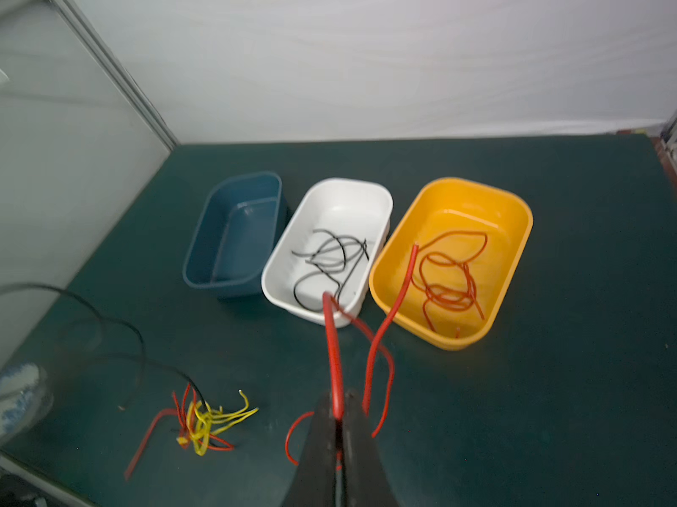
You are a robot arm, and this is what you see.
Question: The spot at (576,118) — depth? (in centimeters)
Answer: 54.5

Question: The spot at (416,458) — depth? (in centimeters)
Answer: 34.2

Question: The spot at (364,423) — depth? (in centimeters)
Answer: 7.9

Question: The spot at (281,369) — depth? (in centimeters)
Answer: 43.5

Question: The spot at (297,129) — depth? (in centimeters)
Answer: 73.0

Question: The spot at (81,355) — depth? (in centimeters)
Answer: 53.7

Question: Is the camera more than 20 centimeters away from the spot at (656,268)?
Answer: yep

